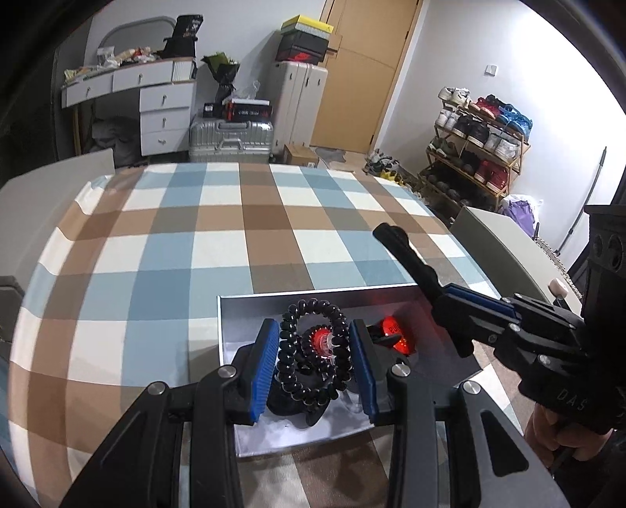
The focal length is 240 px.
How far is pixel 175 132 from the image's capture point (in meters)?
1.15

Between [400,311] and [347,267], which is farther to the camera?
[347,267]

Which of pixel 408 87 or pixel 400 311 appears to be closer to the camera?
pixel 400 311

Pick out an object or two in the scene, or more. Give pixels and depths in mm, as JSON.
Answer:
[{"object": "tray", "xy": [391, 291], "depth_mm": 193}]

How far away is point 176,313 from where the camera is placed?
0.627ft

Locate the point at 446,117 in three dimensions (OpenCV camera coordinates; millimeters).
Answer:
(889, -1004, 1197)

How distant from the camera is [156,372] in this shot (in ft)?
0.49

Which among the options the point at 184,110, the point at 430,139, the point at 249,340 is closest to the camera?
the point at 249,340

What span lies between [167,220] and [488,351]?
45.9cm

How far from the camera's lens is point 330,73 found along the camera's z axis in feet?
5.17

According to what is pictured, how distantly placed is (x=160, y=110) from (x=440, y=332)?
1.65 m

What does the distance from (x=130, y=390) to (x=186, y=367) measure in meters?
0.06

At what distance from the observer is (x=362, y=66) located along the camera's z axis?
1575 mm

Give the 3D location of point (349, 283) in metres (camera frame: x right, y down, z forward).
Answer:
(0.040, 0.019, 0.271)

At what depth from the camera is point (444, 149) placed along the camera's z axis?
1339mm

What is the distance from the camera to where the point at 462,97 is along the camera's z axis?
1052 mm

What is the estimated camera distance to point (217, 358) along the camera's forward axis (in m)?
0.17

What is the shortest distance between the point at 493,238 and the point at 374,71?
7.072 feet
